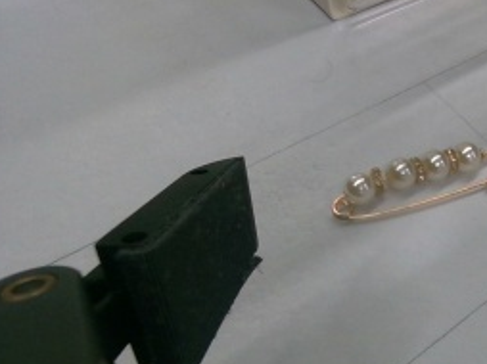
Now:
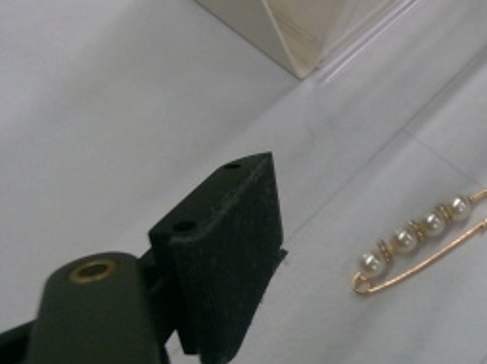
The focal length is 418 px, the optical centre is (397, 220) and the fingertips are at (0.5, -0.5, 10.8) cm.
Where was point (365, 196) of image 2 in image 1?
[370, 129]
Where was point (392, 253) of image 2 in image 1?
[384, 184]
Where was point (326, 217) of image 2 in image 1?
[323, 140]
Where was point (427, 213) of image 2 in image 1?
[432, 153]
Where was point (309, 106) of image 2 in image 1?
[335, 43]
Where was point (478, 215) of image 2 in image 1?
out of view
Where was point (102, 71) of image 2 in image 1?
out of view
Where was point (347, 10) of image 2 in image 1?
out of view
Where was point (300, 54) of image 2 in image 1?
out of view
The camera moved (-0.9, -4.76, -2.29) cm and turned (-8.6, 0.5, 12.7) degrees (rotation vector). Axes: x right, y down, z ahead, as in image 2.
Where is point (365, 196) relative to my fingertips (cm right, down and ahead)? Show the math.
Same point in image 1: (370, 129)
Lens distortion: small
Without the rotation = (370, 129) rotated by (8.6, -0.5, -12.7) degrees = (338, 70)
Parallax in y = 70 - 196 = -126 px
Pixels from centre = 70 - 220 = -150 px
Depth = (focal length * move down - pixels from centre * move ahead) / parallax = (418 * (-4.76) - (-150) * (-2.29)) / (-126) = (-1989.68 - 343.5) / (-126) = -2333.18 / (-126) = 18.5 cm
Right of the camera = (x - centre x) * depth / focal length = (365 - 397) * 18.5 / 418 = -1.4 cm
Down from the camera = (y - centre y) * depth / focal length = (196 - 220) * 18.5 / 418 = -1.1 cm
From the fingertips = (right, down, depth) - fingertips = (-1.4, -1.1, 18.5) - (0.5, -0.5, 10.8) = (-1.9, -0.6, 7.7) cm
Between the fingers? no
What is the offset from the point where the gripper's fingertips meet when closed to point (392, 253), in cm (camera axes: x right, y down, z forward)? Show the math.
Same point in image 1: (384, 184)
Lens distortion: small
Without the rotation = (384, 184) rotated by (8.6, -0.5, -12.7) degrees = (365, 124)
Parallax in y = 124 - 253 = -129 px
Pixels from centre = 124 - 220 = -96 px
Depth = (focal length * move down - pixels from centre * move ahead) / parallax = (418 * (-4.76) - (-96) * (-2.29)) / (-129) = (-1989.68 - 219.84) / (-129) = -2209.52 / (-129) = 17.1 cm
Right of the camera = (x - centre x) * depth / focal length = (392 - 397) * 17.1 / 418 = -0.2 cm
Down from the camera = (y - centre y) * depth / focal length = (253 - 220) * 17.1 / 418 = 1.4 cm
From the fingertips = (right, down, depth) - fingertips = (-0.2, 1.4, 17.1) - (0.5, -0.5, 10.8) = (-0.7, 1.9, 6.3) cm
Between the fingers? no
